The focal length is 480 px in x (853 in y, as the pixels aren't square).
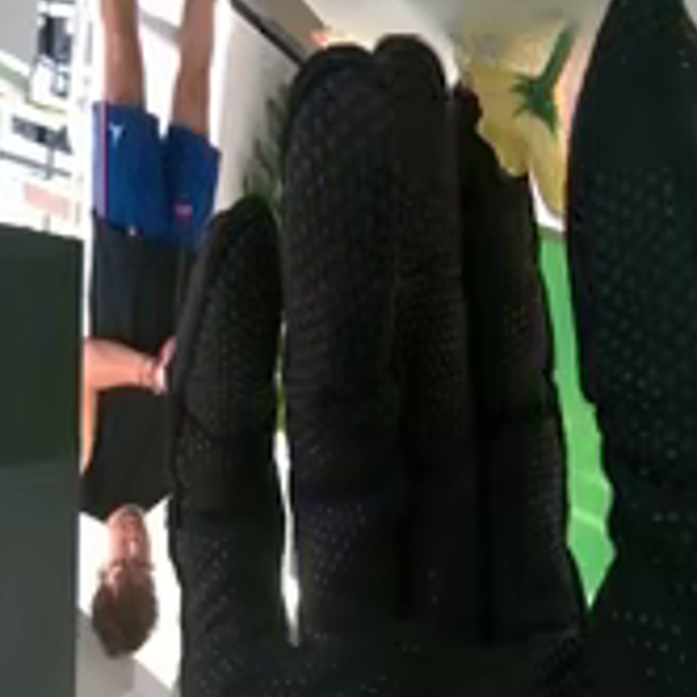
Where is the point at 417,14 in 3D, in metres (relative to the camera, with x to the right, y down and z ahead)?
(0.018, -0.049, 0.123)

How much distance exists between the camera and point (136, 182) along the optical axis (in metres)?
1.611

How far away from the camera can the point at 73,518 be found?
0.626m

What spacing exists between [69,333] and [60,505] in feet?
0.391

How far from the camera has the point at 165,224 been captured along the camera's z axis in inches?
66.53

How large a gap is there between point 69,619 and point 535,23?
694 millimetres

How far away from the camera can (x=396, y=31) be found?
13.4cm

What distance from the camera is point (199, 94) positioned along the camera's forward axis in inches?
71.10

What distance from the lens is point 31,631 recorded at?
23.54 inches

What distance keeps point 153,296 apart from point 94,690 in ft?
7.284

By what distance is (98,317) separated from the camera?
165.1 centimetres

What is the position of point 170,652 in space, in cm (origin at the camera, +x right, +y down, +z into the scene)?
(-113.9, 110.6, 315.9)

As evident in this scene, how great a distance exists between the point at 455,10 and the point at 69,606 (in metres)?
0.676

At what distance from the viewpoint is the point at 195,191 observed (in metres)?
1.742

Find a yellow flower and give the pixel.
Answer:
(510,90)
